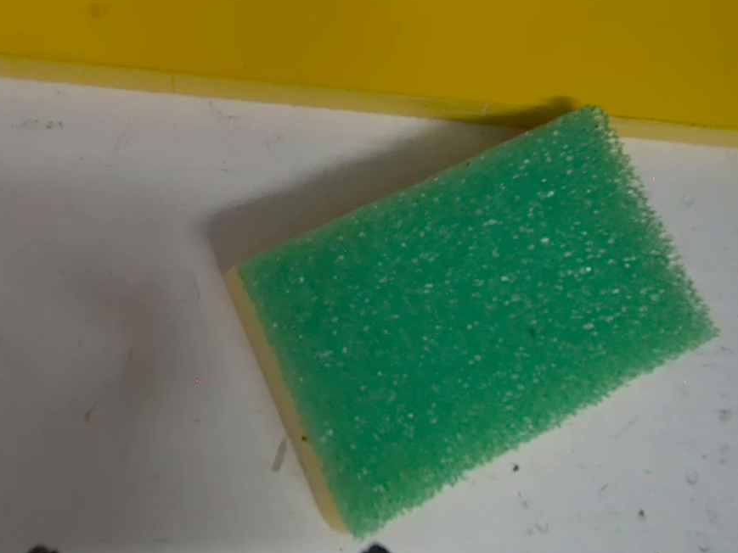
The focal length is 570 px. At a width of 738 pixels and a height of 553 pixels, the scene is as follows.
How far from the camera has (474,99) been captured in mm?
182

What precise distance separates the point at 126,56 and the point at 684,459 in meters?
0.193

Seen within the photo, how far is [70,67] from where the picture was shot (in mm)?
136

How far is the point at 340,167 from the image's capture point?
174mm

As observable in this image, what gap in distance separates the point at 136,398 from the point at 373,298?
65 millimetres

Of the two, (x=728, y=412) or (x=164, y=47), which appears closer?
(x=164, y=47)

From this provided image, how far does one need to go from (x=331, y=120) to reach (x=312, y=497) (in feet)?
0.329

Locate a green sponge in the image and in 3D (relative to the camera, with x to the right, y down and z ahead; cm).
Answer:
(467, 315), at (2.3, 0.9, 15.9)

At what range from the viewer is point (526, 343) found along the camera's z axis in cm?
16.4

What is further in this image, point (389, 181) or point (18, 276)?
point (389, 181)

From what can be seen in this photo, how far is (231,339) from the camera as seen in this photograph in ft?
0.504

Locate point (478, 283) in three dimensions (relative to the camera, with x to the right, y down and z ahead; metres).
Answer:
(0.026, 0.001, 0.161)

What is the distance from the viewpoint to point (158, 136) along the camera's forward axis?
15.2 cm

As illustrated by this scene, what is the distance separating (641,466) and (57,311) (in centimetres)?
17.0

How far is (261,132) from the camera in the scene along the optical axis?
165 millimetres

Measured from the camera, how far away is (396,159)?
0.595ft

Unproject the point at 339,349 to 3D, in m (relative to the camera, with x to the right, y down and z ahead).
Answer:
(-0.008, 0.016, 0.144)

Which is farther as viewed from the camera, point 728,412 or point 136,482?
point 728,412
